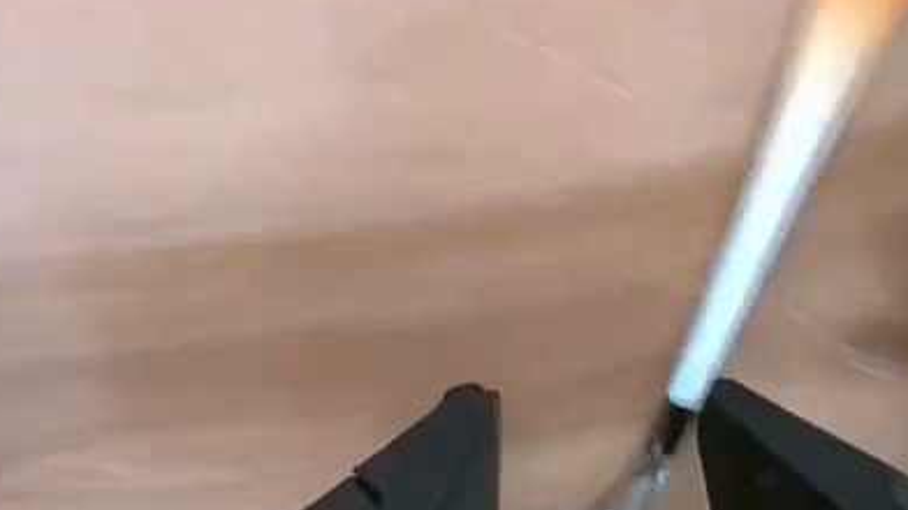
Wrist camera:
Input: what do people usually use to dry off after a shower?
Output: a towel
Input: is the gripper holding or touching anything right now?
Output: its right finger looks to be right up against a thin, shiny stick-like item, but nothing is clearly gripped between the two fingers.
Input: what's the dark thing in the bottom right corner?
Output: a gripper finger
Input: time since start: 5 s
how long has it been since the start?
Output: 5 seconds
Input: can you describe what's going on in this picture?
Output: it's a blurry close-up of a brown, wood-looking surface with lighter and darker bands across it. two dark gripper fingers come in from the bottom, and a long thin shiny item with an orange end slants down from the top right.
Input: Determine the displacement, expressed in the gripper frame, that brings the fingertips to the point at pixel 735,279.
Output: Getting the fingertips onto the point at pixel 735,279 requires moving 1.7 centimeters right, 2.0 centimeters up and 0.0 centimeters back.
